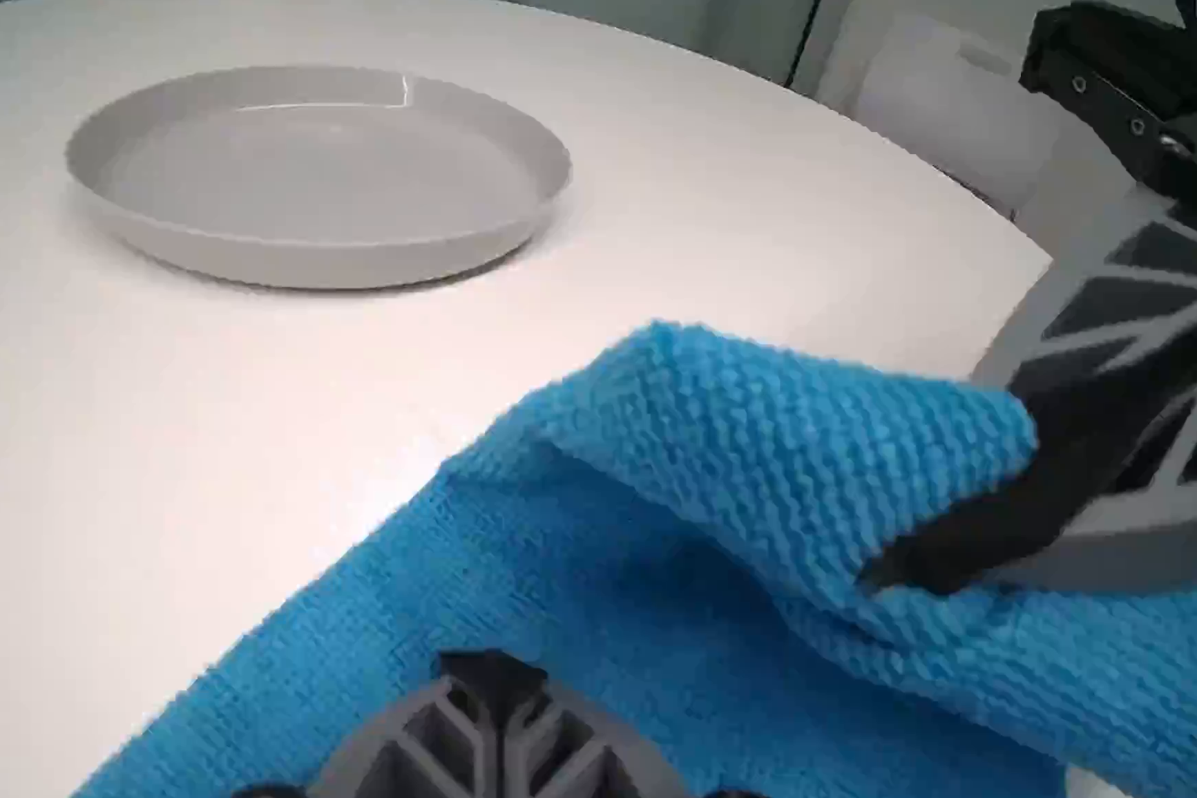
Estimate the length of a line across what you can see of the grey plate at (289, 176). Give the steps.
Actual span: about 17.9 cm
Edges: (73, 177), (568, 177)
Span in pixels = 568 - 73 = 495 px
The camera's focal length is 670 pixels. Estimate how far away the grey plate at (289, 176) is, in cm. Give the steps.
Distance = focal length * actual span / span in pixels = 670 * 17.9 / 495 = 24.2 cm
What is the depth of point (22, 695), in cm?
10.6
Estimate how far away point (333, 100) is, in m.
0.30
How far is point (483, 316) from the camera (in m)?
0.21
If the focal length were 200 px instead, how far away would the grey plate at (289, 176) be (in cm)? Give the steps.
Distance = focal length * actual span / span in pixels = 200 * 17.9 / 495 = 7.2 cm
